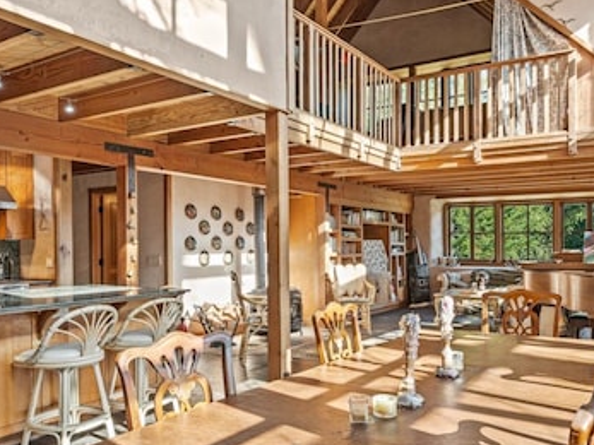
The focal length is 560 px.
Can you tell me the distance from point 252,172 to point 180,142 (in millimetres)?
1289

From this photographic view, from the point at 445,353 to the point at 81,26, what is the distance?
228cm

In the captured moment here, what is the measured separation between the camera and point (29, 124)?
16.1 ft

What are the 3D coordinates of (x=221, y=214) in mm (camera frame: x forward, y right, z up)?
(8872, -1161, 108)

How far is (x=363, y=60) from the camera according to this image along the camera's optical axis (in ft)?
23.0

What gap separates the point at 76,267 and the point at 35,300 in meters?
5.41

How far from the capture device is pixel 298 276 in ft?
29.5

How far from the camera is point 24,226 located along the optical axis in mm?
6307

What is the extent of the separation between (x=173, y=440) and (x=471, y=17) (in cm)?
1028

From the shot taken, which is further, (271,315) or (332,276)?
(332,276)

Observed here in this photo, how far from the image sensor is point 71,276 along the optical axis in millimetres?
6564

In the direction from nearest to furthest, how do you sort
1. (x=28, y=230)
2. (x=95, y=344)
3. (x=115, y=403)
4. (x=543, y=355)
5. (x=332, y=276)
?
(x=543, y=355), (x=95, y=344), (x=115, y=403), (x=28, y=230), (x=332, y=276)

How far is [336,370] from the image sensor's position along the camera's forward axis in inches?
92.9

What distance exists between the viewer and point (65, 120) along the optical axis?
507 cm

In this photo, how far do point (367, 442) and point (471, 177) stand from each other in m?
7.58

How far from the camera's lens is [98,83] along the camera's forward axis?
3956 millimetres

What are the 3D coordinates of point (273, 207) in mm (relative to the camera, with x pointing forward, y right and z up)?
(4171, -170, 102)

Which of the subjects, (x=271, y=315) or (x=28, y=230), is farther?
(x=28, y=230)

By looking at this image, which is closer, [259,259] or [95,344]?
[95,344]

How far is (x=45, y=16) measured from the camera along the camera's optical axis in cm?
264

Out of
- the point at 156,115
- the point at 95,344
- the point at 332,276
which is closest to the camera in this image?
the point at 95,344

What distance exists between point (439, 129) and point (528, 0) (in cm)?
193

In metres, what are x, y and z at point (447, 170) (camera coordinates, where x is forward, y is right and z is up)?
(7.77, 2.12, 0.73)
